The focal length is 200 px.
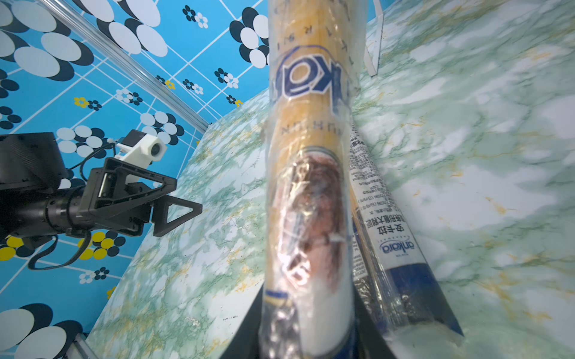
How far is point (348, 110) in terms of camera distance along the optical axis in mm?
82

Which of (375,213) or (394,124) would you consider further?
(394,124)

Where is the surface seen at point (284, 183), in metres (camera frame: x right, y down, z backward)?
(-0.007, 0.003, -0.068)

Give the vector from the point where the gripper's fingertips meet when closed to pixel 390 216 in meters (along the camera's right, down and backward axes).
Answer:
(0.078, -0.016, -0.087)

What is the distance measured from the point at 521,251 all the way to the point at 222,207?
43.2cm

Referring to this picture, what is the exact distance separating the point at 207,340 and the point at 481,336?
29.7 centimetres

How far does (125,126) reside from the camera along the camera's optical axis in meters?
0.697

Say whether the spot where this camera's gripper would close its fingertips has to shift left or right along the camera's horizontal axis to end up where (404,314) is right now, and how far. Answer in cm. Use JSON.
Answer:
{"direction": "right", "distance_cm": 6.8}

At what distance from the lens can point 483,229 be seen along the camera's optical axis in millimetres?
159

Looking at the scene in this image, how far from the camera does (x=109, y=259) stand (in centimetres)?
60.8

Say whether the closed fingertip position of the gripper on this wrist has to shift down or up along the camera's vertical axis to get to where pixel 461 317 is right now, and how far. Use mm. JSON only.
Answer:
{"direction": "down", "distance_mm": 44}

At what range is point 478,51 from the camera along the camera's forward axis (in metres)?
0.250

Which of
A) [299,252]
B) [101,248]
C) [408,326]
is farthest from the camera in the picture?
[101,248]

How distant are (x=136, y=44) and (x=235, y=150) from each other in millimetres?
538

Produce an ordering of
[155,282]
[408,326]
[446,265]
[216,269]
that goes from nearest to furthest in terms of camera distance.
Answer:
[408,326] < [446,265] < [216,269] < [155,282]

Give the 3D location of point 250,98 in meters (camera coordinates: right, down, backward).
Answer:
(-0.203, -0.275, -0.769)

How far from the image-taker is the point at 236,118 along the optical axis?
2.267 ft

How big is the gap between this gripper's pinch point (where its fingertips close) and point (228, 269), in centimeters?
26.4

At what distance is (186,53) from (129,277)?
65.9 centimetres

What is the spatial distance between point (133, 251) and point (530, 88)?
0.954m

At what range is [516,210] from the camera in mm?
154

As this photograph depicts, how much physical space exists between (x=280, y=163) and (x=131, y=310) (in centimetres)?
57.9

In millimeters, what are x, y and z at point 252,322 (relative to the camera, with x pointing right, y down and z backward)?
(-17, 45, -65)

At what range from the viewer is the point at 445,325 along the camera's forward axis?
0.434 ft

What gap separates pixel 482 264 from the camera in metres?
0.149

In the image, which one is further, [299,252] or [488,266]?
[488,266]

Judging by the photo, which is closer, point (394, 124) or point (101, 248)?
point (394, 124)
